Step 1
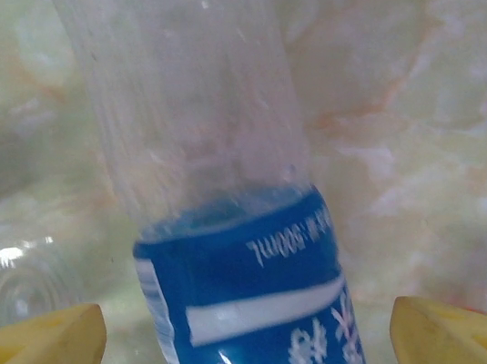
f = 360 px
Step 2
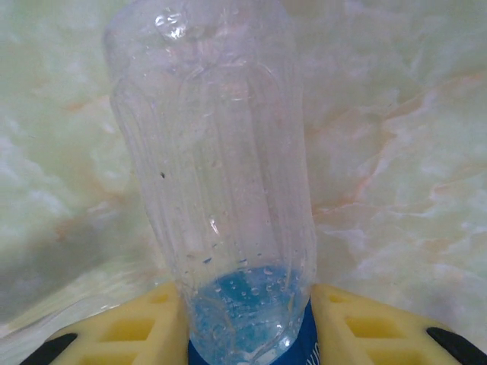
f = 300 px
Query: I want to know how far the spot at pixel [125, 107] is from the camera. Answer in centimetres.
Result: 17.1
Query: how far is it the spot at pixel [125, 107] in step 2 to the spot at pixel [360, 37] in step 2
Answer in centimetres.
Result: 14.0
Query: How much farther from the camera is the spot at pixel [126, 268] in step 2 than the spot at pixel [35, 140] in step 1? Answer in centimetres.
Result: 2.7
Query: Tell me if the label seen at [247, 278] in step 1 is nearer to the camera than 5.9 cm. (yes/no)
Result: No.
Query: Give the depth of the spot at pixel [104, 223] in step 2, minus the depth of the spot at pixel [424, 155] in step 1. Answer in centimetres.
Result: 2.6
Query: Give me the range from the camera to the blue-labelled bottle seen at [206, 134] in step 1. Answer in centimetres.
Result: 14.7
